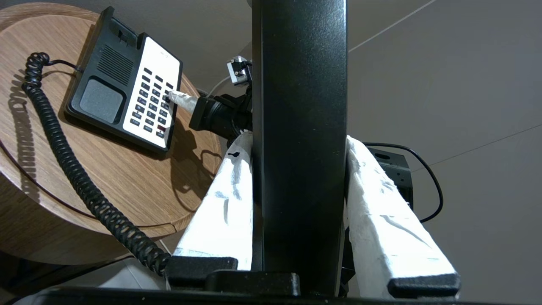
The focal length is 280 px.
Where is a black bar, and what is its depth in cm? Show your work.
Pixel: (300, 45)
Opposite edges: (253, 147), (345, 147)
Size in the image = 345 - 253 = 92 px
True size ~ 4.0 cm
Distance = focal length * true size / size in the image = 280 * 4.0 / 92 = 12.2 cm
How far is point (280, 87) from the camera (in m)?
0.11
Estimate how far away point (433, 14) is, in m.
0.93
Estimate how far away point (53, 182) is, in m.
0.33
